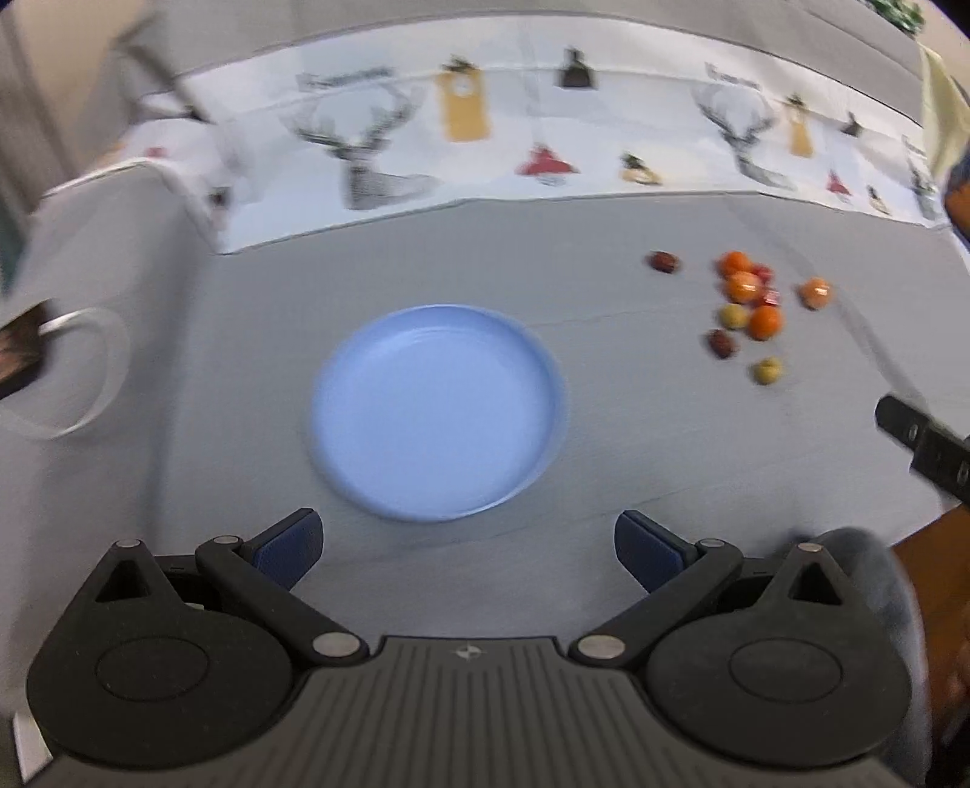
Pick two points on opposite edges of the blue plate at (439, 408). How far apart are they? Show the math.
Actual size: about 19.8 cm
Edge pixels: (312, 413), (566, 413)
Apparent size = 566 - 312 = 254 px
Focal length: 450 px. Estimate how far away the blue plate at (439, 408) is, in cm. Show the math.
Distance = focal length * actual size / apparent size = 450 * 19.8 / 254 = 35.1 cm
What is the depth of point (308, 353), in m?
0.404
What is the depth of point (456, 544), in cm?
30.8
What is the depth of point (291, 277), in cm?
46.4
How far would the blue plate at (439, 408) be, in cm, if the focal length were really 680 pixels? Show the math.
Distance = focal length * actual size / apparent size = 680 * 19.8 / 254 = 53.0 cm
